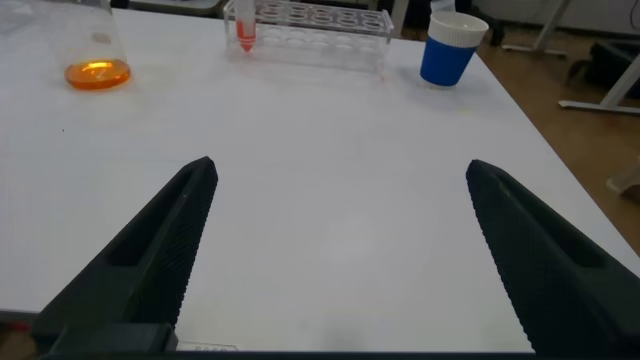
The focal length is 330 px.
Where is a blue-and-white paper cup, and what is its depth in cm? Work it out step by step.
Location: (456, 29)
Endpoints: (426, 45), (472, 54)
Size in pixels = √((472 - 426)² + (54 - 45)²) = 47 px
Physical size ≈ 6.3 cm
Depth = focal length · physical size / size in pixels = 330 · 6.3 / 47 = 44.2 cm
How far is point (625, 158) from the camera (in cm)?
169.3
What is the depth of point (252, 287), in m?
0.240
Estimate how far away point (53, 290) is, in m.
0.223
